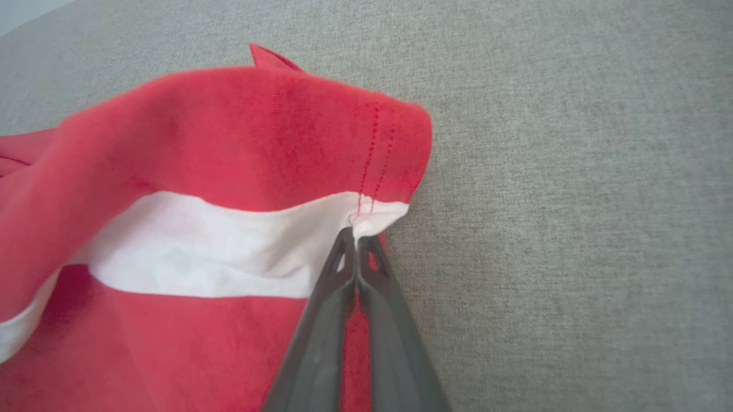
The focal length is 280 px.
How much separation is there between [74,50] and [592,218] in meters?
0.393

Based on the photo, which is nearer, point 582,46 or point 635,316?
point 635,316

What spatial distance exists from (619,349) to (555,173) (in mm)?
66

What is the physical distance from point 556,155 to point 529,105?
25mm

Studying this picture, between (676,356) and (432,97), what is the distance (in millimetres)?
133

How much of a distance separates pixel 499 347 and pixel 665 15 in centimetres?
16.4

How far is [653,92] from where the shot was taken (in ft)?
0.351

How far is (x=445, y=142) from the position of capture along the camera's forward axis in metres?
0.120

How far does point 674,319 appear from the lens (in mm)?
90

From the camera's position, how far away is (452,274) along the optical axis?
0.355 feet

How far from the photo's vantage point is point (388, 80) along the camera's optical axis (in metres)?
0.136

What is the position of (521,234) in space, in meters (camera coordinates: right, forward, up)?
(0.058, 0.105, -0.003)

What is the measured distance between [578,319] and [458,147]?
78 mm

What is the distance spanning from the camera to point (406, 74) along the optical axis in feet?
0.440

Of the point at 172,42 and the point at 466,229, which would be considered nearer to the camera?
the point at 466,229

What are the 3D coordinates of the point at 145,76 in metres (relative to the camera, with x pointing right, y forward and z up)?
(-0.149, 0.183, 0.101)

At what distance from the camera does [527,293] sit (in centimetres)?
10.1

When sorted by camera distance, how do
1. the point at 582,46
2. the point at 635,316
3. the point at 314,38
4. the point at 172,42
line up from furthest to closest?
the point at 172,42, the point at 314,38, the point at 582,46, the point at 635,316

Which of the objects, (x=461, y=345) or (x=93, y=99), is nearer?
(x=461, y=345)

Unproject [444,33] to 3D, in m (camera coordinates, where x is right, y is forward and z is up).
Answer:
(0.038, 0.137, 0.096)

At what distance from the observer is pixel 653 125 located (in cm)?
10.4

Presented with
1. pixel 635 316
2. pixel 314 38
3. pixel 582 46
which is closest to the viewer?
pixel 635 316

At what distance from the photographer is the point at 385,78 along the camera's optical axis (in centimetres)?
13.6
